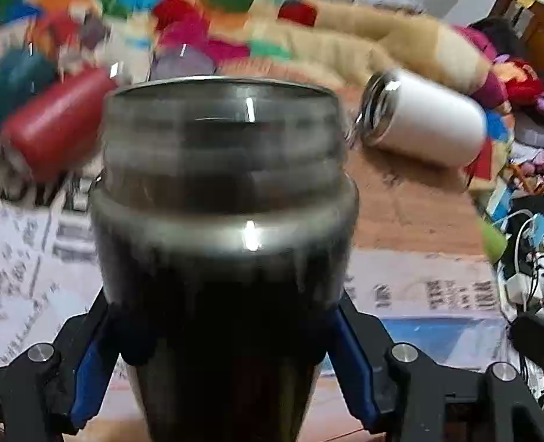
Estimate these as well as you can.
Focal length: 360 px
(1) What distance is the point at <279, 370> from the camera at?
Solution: 8.2cm.
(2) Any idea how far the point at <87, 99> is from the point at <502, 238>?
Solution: About 65.2cm, straight-line.
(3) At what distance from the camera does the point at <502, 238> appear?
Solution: I'd estimate 55.2cm.
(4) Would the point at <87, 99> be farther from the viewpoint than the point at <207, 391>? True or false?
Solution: True.
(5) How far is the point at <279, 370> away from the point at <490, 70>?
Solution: Roughly 87.7cm.
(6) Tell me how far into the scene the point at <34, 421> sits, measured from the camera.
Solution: Looks like 5.0cm.
